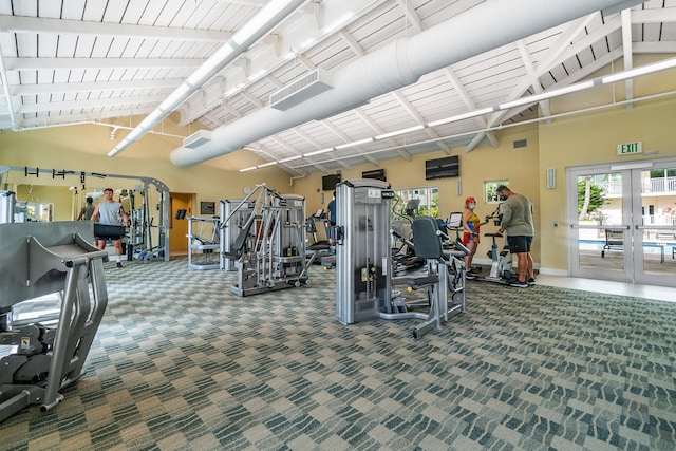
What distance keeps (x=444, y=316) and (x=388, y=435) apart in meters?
2.12

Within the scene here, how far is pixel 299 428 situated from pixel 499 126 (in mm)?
8156

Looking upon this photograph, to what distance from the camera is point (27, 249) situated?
1918mm

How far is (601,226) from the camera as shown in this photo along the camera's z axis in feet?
20.3

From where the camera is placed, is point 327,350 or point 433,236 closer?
point 327,350

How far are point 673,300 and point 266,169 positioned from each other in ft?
41.9

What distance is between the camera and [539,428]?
1754 mm

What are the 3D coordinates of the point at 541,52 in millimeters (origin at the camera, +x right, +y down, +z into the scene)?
(3640, -3101, 5578)

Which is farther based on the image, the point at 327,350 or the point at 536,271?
the point at 536,271

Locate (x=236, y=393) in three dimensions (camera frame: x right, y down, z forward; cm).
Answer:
(-70, 115, 214)

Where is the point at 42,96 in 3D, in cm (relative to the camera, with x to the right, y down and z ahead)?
(-598, -261, 631)

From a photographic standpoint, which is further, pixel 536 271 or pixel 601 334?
pixel 536 271

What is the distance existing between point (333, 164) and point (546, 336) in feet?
34.0

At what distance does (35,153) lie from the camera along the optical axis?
8875 millimetres

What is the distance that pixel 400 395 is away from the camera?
2.09 metres

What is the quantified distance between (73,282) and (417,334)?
110 inches

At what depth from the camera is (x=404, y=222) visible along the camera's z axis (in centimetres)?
816

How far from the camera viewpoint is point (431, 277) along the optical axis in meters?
3.32

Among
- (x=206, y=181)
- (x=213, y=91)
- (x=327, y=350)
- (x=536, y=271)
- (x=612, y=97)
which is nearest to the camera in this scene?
(x=327, y=350)

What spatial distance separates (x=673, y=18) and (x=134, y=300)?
8.79 metres

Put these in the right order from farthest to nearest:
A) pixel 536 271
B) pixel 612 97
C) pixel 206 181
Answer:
pixel 206 181 > pixel 536 271 > pixel 612 97

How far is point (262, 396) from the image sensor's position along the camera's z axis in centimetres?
210

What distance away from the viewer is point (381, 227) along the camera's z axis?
3.91 meters
